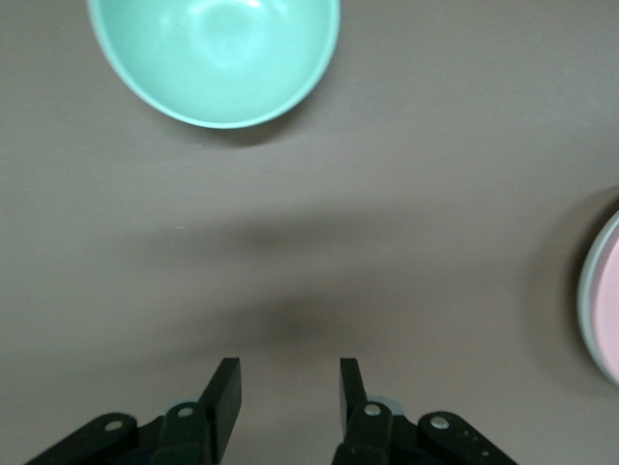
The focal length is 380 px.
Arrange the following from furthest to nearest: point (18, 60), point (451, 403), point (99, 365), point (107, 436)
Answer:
point (451, 403), point (99, 365), point (18, 60), point (107, 436)

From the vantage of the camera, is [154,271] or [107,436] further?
[154,271]

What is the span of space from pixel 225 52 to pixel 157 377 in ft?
0.808

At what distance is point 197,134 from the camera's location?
271mm

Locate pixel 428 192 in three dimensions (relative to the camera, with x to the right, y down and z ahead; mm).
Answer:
(92, -35, 296)

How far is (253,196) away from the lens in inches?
11.08

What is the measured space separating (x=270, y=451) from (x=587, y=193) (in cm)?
34.3

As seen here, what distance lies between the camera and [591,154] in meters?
0.306

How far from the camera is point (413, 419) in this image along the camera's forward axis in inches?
12.77

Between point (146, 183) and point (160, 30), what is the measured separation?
0.334 ft

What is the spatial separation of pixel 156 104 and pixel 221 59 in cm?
6.4

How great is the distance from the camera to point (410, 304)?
0.308 m

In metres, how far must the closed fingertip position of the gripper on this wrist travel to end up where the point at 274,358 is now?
0.144

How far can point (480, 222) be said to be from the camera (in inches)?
11.98

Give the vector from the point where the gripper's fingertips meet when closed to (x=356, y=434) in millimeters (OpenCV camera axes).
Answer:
(22, -8, -63)

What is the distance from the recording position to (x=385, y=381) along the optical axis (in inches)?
12.44

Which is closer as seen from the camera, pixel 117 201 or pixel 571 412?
pixel 117 201

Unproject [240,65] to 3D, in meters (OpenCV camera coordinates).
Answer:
(-0.049, -0.115, 0.252)

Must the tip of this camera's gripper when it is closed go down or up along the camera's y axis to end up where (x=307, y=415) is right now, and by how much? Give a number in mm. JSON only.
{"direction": "down", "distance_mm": 87}

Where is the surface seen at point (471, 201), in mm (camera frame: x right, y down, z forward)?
(128, -28, 301)

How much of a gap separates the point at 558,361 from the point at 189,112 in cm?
36.5

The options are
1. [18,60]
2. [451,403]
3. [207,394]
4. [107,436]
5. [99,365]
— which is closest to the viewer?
[107,436]

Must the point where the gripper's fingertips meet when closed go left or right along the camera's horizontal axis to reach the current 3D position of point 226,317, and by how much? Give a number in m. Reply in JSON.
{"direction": "left", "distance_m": 0.057}

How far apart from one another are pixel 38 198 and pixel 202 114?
0.454 feet

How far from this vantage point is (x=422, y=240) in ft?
0.988

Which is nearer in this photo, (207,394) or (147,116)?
(207,394)

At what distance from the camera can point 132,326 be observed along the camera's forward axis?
0.286 meters
